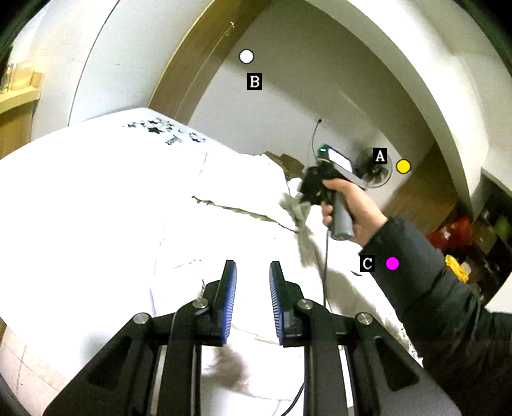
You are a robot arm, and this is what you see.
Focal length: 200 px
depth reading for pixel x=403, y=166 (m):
2.0
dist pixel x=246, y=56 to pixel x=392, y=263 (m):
2.1
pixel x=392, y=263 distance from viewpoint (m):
0.2
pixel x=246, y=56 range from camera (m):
1.5
